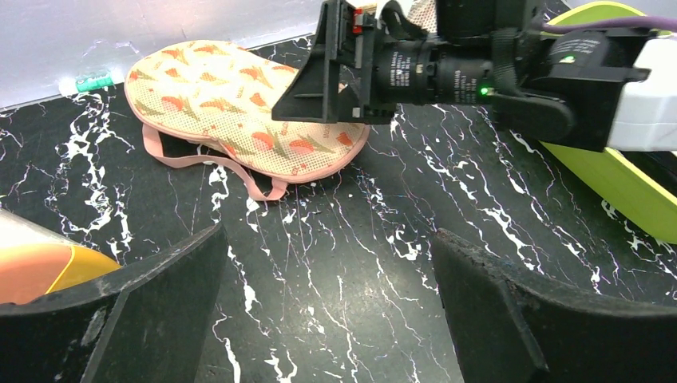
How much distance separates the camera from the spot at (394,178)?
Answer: 45.1 cm.
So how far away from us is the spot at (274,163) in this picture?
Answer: 39.6 cm.
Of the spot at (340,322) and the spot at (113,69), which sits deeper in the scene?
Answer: The spot at (113,69).
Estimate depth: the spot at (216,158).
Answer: 43.4 cm.
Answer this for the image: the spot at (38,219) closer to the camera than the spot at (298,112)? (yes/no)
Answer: No.
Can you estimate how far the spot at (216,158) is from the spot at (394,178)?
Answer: 22.9 cm.
